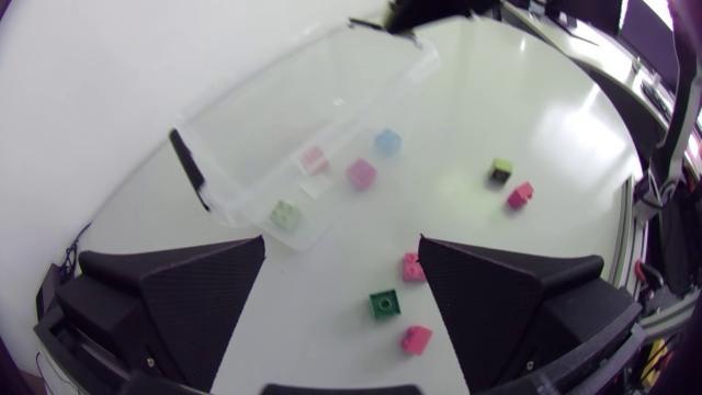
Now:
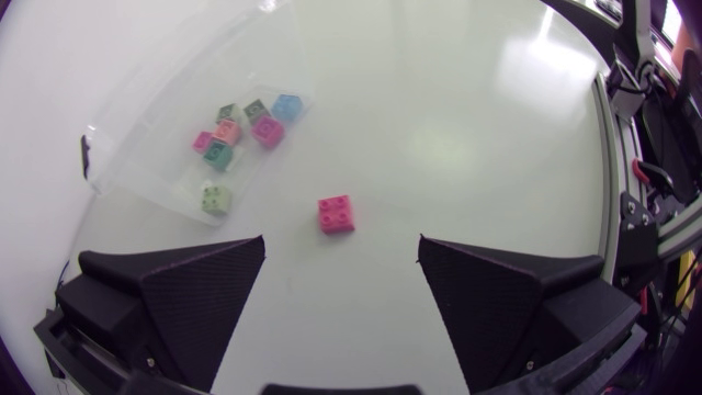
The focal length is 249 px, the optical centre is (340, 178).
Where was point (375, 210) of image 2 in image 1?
hidden
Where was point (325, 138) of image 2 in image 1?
[411, 193]
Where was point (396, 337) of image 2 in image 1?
[440, 368]
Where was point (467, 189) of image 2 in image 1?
hidden
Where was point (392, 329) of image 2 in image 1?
[438, 362]
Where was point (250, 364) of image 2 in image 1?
[309, 378]
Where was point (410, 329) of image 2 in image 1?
[452, 363]
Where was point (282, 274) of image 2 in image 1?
[358, 307]
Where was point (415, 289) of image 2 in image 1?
hidden
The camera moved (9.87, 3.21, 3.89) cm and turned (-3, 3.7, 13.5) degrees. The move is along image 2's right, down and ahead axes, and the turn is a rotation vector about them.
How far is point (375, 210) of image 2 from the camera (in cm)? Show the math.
Same point in image 1: hidden, so can't triangulate
Estimated depth ≈ 25.6 cm
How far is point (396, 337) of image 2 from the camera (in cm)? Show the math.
Same point in image 1: (440, 368)
Lens distortion: too large to triangulate
Estimated depth ≈ 19.2 cm
